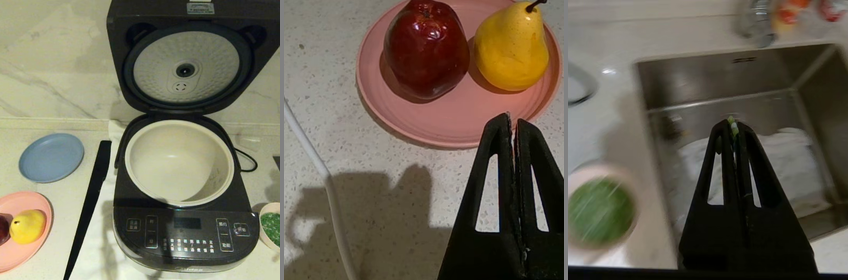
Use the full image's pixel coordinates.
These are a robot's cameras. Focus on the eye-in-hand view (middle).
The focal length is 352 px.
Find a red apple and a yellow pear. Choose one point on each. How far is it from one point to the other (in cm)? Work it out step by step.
Red apple: pixel (425, 47), depth ≈ 27.5 cm
Yellow pear: pixel (511, 47), depth ≈ 29.3 cm
Offset in the image plane ≈ 7.0 cm
Depth offset = 29.3 − 27.5 = 1.8 cm
Distance = √(offset in the image plane² + depth offset²) = √(7.0² + 1.8²) = 7.2 cm
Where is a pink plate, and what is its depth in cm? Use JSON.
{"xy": [452, 121], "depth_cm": 32.6}
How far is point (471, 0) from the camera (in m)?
0.39
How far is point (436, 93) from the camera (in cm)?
31.1
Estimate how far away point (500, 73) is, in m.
0.31
